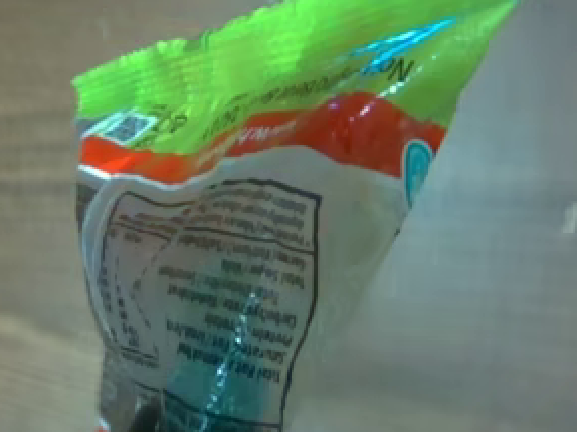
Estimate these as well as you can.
Give an estimate of the distance between the surface at (435, 308) and the surface at (461, 406).
49 mm
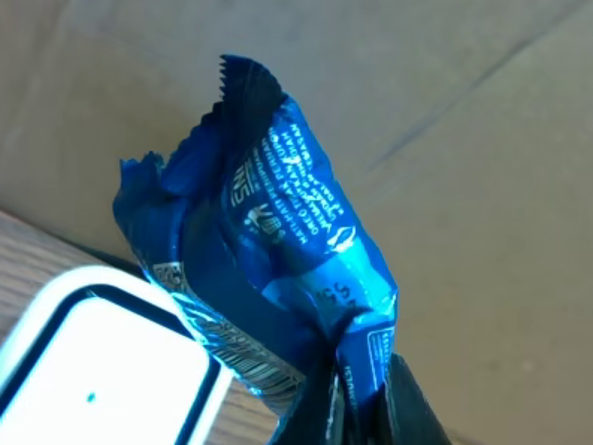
Give an estimate of the distance between the surface at (338, 256) and the surface at (297, 185).
14 mm
